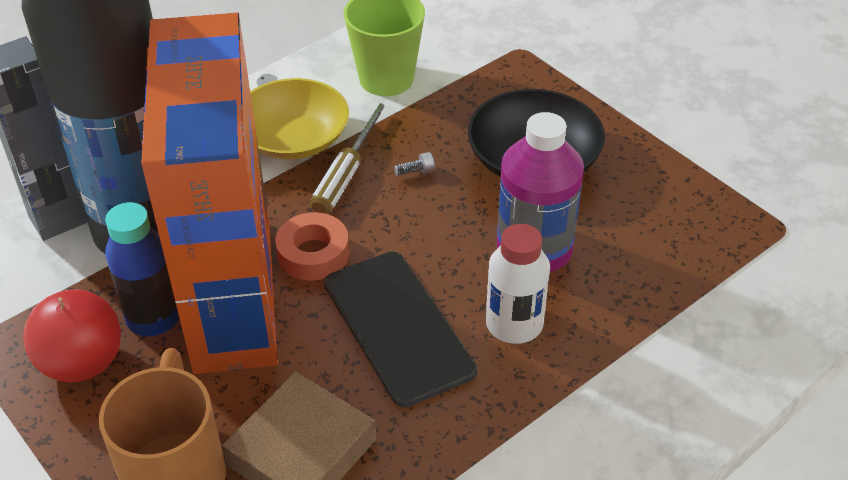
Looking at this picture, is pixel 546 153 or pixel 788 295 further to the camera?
pixel 788 295

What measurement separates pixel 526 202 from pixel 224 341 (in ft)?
0.834

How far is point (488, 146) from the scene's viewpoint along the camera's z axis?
1.038 metres

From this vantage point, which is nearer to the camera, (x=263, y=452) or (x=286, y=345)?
(x=263, y=452)

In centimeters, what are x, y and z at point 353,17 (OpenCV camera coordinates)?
(-6.7, -21.2, 108.6)

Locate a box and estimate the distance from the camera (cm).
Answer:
[209, 190], 73.7 cm

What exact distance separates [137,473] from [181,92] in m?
0.253

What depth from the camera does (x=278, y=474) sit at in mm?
779

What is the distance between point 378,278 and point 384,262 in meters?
0.018

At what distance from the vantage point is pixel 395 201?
1001 millimetres

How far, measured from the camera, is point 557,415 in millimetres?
846

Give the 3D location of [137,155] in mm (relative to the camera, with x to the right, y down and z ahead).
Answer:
(-220, -65, 875)

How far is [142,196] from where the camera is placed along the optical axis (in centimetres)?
90.4

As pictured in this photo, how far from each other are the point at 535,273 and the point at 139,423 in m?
0.305

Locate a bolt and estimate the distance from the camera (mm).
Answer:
[418, 165], 1015 mm

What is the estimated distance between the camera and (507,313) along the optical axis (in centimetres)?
86.7

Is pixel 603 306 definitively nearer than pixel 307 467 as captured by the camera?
No

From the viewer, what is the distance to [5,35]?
107.66 inches

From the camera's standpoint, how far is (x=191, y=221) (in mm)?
754
